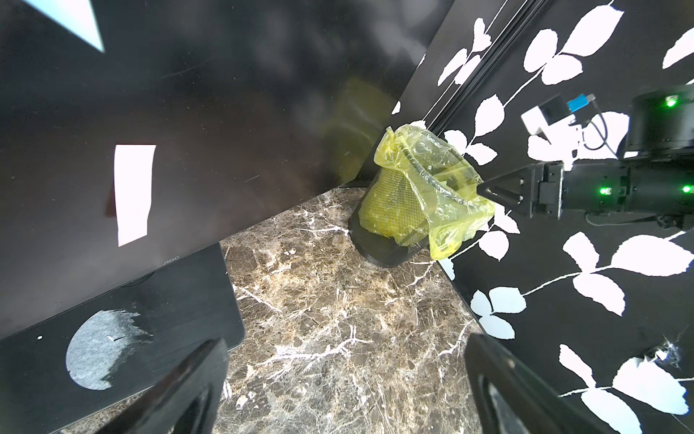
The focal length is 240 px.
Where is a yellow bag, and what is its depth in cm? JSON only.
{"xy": [423, 199], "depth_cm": 45.7}
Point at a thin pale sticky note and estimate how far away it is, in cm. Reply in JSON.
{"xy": [133, 157], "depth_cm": 14.9}
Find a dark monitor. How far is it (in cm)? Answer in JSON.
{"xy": [261, 89], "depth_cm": 17.8}
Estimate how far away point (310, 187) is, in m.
0.346
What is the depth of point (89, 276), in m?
0.188
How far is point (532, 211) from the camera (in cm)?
32.6
